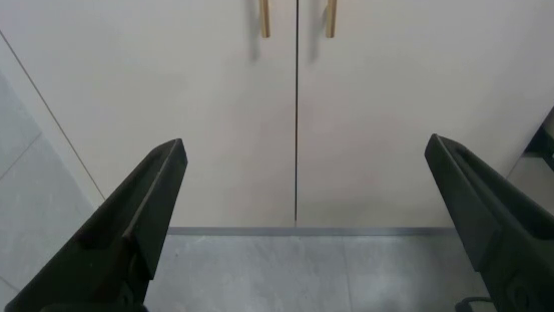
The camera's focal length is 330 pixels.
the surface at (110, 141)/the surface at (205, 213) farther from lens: The surface at (205, 213).
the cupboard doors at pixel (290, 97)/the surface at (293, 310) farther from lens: The surface at (293, 310).
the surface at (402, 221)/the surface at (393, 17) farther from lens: The surface at (402, 221).
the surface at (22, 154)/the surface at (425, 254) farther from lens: The surface at (425, 254).
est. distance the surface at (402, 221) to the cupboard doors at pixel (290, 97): 15 inches.
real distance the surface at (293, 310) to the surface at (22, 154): 22 inches.
